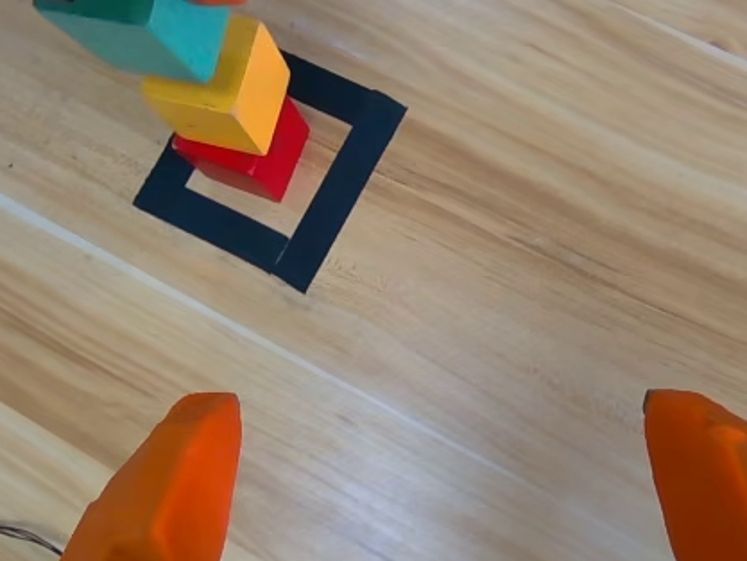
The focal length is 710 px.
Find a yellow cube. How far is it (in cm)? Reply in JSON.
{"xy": [230, 112], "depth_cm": 26.0}
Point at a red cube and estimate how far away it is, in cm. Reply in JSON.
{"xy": [262, 174], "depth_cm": 31.2}
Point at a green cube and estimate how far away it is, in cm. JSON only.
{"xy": [126, 17], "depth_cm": 20.2}
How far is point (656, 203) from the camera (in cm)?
31.9
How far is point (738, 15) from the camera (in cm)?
32.0
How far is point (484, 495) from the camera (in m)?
0.32
